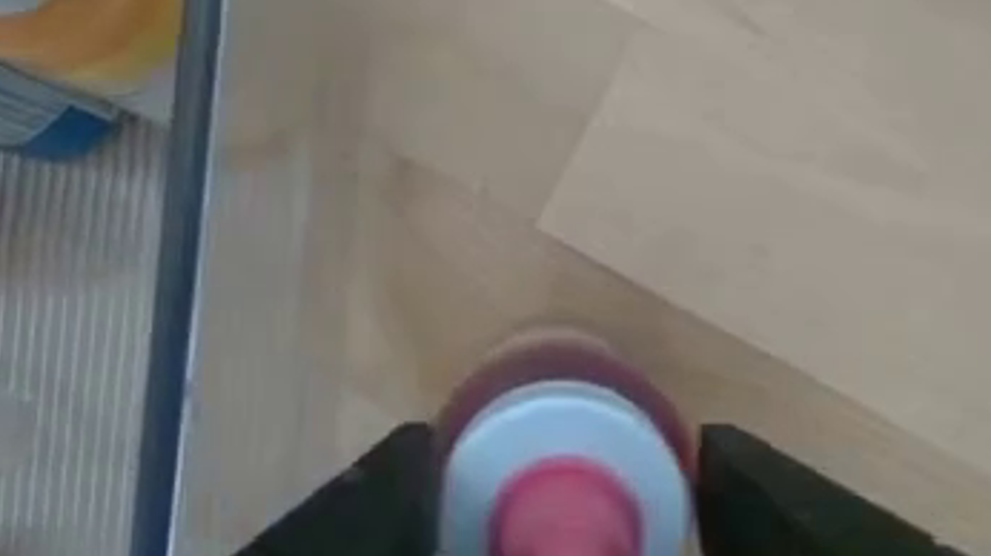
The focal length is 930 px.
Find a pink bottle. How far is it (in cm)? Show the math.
Position in the image: (562, 431)
Edge pixels: (445, 490), (688, 490)
Apparent span = 688 - 445 = 243 px
Actual span ≈ 2.4 cm
Depth = focal length · actual span / apparent span = 930 · 2.4 / 243 = 9.2 cm
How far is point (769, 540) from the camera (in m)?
0.083
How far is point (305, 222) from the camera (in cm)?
18.9
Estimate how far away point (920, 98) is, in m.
0.180
